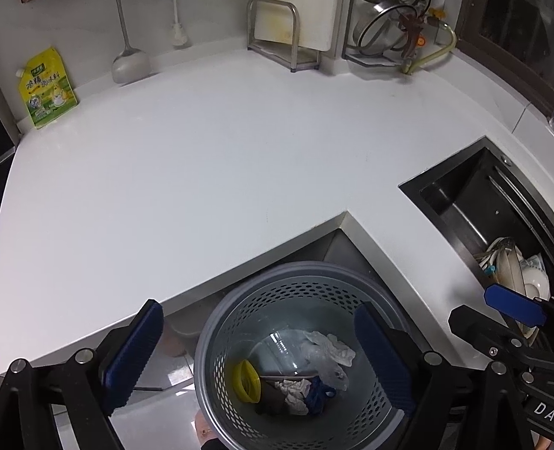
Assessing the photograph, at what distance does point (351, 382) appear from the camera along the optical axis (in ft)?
1.296

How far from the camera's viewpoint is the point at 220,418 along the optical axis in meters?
0.223

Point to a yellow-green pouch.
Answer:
(48, 89)

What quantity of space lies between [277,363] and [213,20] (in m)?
0.833

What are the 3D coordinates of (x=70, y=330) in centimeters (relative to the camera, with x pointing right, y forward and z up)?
(-20.9, 18.9, -10.7)

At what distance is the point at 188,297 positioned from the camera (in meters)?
0.243

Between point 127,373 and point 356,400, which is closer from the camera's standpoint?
point 127,373

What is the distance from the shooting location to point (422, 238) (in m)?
0.286

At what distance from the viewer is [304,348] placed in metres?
0.474

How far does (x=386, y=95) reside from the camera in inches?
20.04

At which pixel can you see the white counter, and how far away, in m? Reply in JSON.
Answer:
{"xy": [194, 168], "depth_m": 0.326}

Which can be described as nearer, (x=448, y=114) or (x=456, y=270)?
(x=456, y=270)

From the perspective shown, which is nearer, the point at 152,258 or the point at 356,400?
the point at 152,258

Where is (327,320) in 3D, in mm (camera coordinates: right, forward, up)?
(90, 433, -167)

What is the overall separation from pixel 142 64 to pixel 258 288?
55.1 centimetres

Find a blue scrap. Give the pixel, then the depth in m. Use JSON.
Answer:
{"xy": [319, 395], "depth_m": 0.400}

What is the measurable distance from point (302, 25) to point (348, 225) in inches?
17.35

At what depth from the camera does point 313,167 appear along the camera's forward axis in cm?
34.0

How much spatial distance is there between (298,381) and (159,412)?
700 mm

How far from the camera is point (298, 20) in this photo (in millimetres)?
427

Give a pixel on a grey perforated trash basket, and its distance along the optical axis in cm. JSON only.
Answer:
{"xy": [361, 429], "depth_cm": 24.9}
